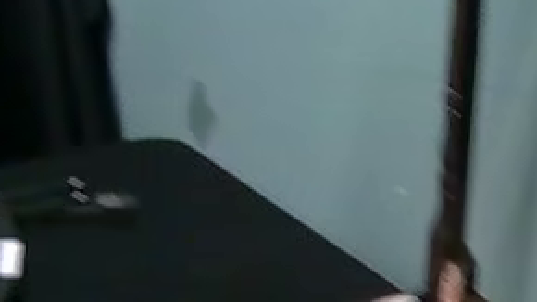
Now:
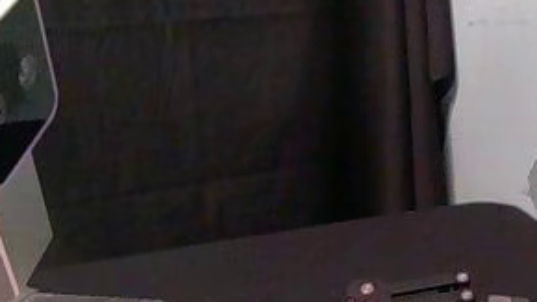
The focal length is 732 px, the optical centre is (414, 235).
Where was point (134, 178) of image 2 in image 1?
out of view
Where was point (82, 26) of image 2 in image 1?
out of view
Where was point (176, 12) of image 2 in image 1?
out of view
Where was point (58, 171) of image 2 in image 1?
out of view
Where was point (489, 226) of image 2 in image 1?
[152, 159]
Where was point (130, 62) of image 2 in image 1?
out of view
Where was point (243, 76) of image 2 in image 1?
out of view
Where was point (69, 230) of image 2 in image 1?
out of view
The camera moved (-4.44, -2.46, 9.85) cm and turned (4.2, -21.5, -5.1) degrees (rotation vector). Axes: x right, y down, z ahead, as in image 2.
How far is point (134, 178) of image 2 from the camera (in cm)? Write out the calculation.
In image 1: out of view, so can't triangulate
Depth ≈ 78.3 cm
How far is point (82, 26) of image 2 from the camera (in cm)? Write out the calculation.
In image 1: out of view, so can't triangulate
Depth ≈ 71.6 cm
